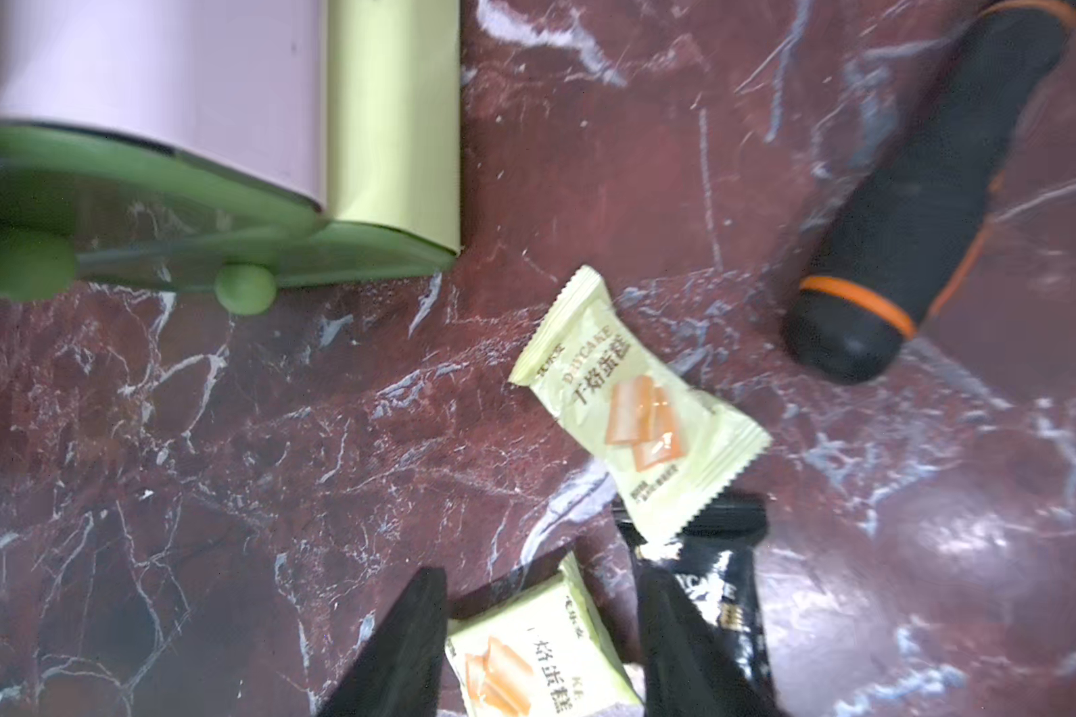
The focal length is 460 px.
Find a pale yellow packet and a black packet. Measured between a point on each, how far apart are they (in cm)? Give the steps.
Pale yellow packet: pixel (674, 442), depth ~ 16.0 cm
Black packet: pixel (706, 554), depth ~ 15.9 cm
Gap across the image ~ 3.8 cm
Depth gap = 16.0 - 15.9 = 0.1 cm
Total distance = sqrt(gap across the image**2 + depth gap**2) = sqrt(3.8**2 + 0.1**2) = 3.8 cm
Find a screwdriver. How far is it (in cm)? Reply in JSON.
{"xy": [895, 256], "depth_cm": 12.8}
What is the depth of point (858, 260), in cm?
13.2
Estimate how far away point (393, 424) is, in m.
0.228
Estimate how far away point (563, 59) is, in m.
0.205
